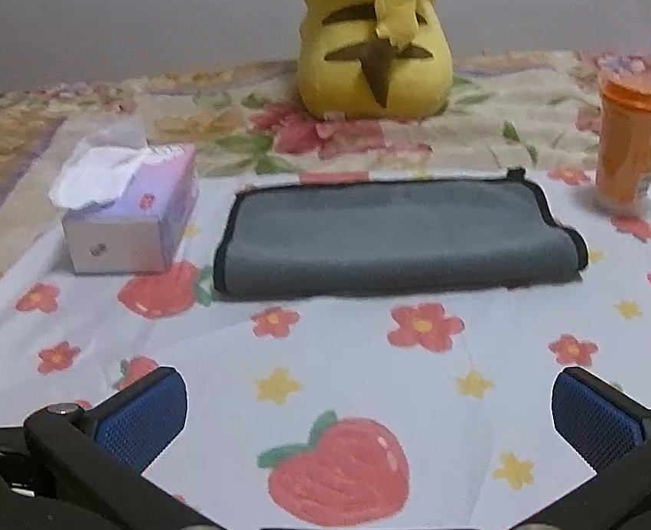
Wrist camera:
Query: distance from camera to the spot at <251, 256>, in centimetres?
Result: I'd say 42.6 centimetres.
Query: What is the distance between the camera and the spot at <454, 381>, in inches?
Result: Its depth is about 13.5 inches.
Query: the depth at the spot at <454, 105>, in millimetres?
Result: Somewhere near 835 millimetres.
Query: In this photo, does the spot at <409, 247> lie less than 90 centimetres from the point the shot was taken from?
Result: Yep.
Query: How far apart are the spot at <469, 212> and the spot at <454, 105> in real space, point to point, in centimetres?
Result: That's roughly 39.2 centimetres.
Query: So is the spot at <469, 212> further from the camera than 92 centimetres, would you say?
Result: Nope.
